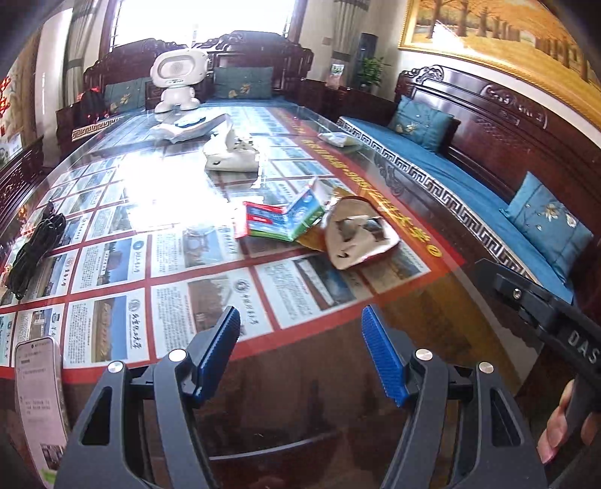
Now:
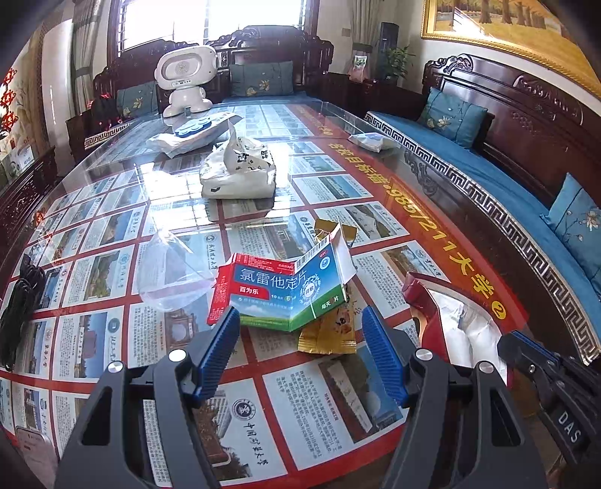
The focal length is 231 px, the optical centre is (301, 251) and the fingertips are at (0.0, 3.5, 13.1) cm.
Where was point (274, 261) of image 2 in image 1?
[268, 206]
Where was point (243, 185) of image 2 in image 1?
[238, 160]
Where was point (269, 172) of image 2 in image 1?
[256, 154]
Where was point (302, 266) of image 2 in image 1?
[291, 207]
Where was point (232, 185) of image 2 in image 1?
[230, 160]
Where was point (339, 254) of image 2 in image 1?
[317, 192]
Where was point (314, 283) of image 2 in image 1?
[302, 211]
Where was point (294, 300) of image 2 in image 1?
[288, 225]
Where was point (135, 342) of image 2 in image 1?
[158, 253]
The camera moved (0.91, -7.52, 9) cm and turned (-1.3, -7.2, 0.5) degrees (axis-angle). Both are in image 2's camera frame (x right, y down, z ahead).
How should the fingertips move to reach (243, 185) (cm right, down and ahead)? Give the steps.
Match in image 1: (238, 160)
Lens distortion: too large to triangulate
Depth by eye ~ 26.4 cm
Right of the camera ~ -7.1 cm
Down from the camera ~ -7.9 cm
Offset = (right, down, depth) - fingertips = (-7.1, -7.9, 26.4) - (0.0, 3.5, 13.1) = (-7.1, -11.4, 13.3) cm
Would the fingertips close on that exact spot? no
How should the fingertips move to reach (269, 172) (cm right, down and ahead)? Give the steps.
Match in image 1: (256, 154)
Lens distortion: too large to triangulate
Depth by eye ~ 30.4 cm
Right of the camera ~ -4.5 cm
Down from the camera ~ -10.8 cm
Offset = (right, down, depth) - fingertips = (-4.5, -10.8, 30.4) - (0.0, 3.5, 13.1) = (-4.5, -14.3, 17.3) cm
Would the fingertips close on that exact spot? no
